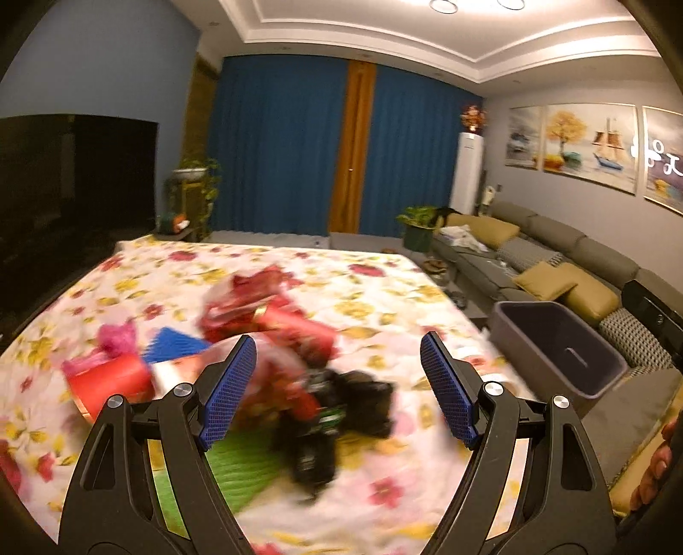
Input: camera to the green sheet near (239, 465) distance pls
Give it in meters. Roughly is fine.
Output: Approximately 0.14 meters.
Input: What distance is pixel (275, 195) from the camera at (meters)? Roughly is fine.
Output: Maybe 3.09 meters.
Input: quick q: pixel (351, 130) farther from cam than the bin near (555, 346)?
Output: Yes
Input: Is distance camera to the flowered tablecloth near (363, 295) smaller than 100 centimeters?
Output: Yes
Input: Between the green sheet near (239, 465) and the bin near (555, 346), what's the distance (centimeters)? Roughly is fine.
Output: Just about 57 centimeters.
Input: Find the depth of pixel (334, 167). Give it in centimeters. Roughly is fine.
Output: Somewhere near 305 centimeters.
